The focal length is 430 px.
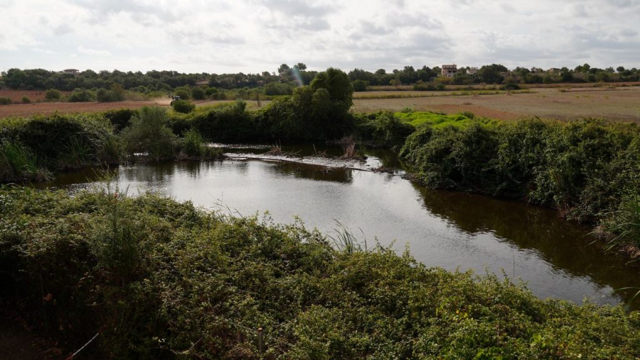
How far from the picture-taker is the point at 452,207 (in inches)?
741

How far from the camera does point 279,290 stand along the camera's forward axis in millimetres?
8125

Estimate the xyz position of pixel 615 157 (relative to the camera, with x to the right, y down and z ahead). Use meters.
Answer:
(10.89, -0.84, 15.99)

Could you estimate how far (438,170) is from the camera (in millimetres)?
22250

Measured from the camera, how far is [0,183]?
21.8 m

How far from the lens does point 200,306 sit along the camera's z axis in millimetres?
7273

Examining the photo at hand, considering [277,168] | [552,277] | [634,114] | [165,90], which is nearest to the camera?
[552,277]

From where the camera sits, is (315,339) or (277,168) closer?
(315,339)

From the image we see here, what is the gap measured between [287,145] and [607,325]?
100.0ft

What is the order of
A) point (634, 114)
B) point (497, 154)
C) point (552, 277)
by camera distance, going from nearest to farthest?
1. point (552, 277)
2. point (497, 154)
3. point (634, 114)

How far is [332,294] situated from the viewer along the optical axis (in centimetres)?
793

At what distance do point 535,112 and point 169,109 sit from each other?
34.4 meters

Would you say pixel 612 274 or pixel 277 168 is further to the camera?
pixel 277 168

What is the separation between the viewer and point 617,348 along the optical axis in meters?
5.79

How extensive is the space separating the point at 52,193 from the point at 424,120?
1056 inches

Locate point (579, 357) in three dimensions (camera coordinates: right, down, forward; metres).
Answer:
(3.10, 2.12, 5.18)

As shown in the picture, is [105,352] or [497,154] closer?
[105,352]

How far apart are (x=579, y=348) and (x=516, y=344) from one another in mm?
746

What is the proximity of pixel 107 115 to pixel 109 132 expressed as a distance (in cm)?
725

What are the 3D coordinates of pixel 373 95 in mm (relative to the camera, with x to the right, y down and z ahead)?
(7869, -12379, 63844)

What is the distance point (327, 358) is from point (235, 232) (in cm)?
512

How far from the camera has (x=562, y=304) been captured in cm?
769

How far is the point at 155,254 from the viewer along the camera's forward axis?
333 inches
